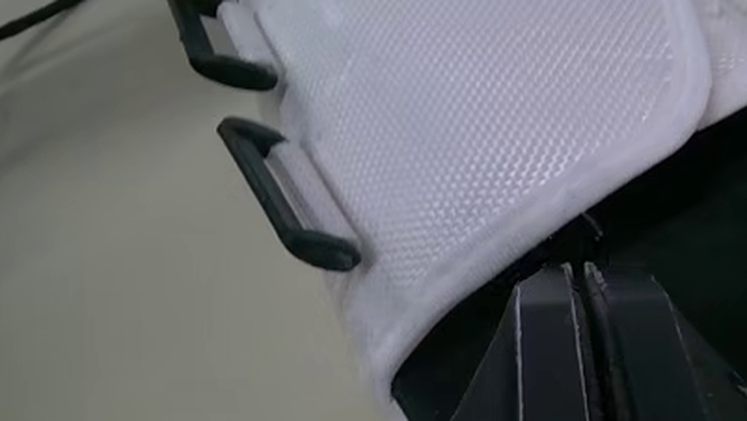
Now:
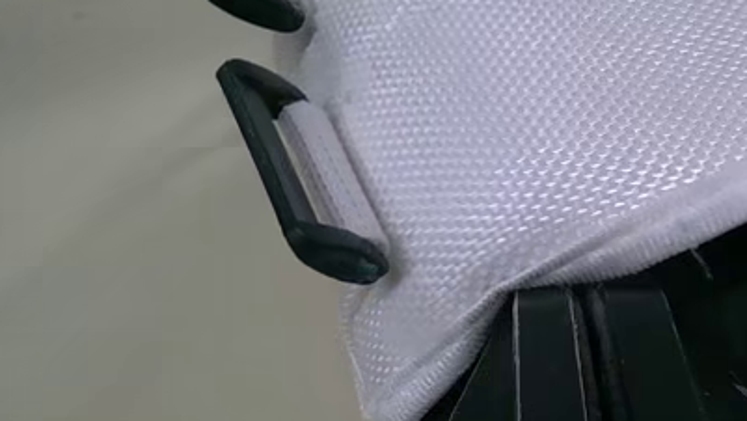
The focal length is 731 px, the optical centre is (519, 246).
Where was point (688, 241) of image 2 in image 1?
[579, 208]
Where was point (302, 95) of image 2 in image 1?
[283, 138]
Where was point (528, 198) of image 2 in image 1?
[460, 195]
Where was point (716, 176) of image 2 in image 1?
[593, 157]
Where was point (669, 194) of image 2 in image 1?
[560, 176]
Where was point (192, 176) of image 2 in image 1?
[204, 213]
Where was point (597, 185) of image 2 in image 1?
[508, 179]
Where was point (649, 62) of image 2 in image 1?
[536, 77]
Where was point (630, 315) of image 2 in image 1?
on the gripper
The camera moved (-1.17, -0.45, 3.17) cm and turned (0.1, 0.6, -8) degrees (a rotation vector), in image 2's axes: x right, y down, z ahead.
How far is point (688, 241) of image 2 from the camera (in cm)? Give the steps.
Same point in image 1: (579, 208)
Lens distortion: small
Without the rotation = (579, 208) rotated by (-0.1, -0.6, 8) degrees = (576, 217)
Disparity in x = 576 − 688 = -112 px
Pixels from centre = 576 − 519 = 57 px
Depth = (focal length × move right − pixels from centre × move ahead) / disparity = (731 × (-1.17) − 57 × 3.17) / (-112) = (-855.27 − 180.69) / (-112) = -1035.96 / (-112) = 9.2 cm
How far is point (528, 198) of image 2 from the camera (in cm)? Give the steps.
Same point in image 1: (460, 195)
Lens distortion: small
Without the rotation = (460, 195) rotated by (-0.1, -0.6, 8) degrees = (460, 188)
Disparity in x = 460 − 528 = -68 px
Pixels from centre = 460 − 519 = -59 px
Depth = (focal length × move right − pixels from centre × move ahead) / disparity = (731 × (-1.17) − (-59) × 3.17) / (-68) = (-855.27 − (-187.03)) / (-68) = -668.24 / (-68) = 9.8 cm
